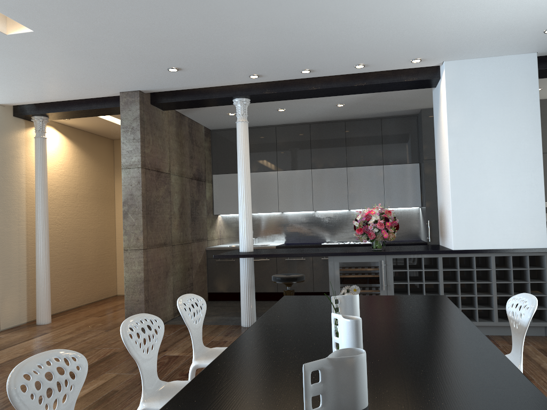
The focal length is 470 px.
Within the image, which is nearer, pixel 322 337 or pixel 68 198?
pixel 322 337

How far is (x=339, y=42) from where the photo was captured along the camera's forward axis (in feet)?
14.8

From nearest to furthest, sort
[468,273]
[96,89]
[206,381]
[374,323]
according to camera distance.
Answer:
[206,381] < [374,323] < [468,273] < [96,89]

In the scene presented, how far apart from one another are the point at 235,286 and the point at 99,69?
165 inches

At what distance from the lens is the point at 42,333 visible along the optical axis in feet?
19.5

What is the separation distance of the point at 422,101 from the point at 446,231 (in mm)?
2355

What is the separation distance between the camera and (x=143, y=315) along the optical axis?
8.49ft

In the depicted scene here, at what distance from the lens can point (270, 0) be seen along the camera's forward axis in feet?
11.9

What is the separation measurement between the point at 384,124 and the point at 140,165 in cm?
414

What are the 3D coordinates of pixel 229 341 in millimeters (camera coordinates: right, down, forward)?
(-480, 1511, 5226)

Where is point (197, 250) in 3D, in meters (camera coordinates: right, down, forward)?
(-1.22, 0.74, 7.64)

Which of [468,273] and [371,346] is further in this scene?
[468,273]

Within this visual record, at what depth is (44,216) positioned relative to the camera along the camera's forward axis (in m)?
6.61

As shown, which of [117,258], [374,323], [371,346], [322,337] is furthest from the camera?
[117,258]

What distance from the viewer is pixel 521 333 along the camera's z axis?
8.78ft

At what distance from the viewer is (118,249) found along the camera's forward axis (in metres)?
9.07

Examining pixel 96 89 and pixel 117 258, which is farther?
pixel 117 258

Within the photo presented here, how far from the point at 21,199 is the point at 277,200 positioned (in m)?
3.94

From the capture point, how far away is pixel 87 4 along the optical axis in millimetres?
3567

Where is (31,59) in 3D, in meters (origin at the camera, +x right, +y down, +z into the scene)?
(-2.40, -1.44, 4.69)

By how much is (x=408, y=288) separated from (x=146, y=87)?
388 cm

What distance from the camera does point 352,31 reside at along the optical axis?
426cm

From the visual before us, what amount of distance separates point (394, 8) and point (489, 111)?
192cm
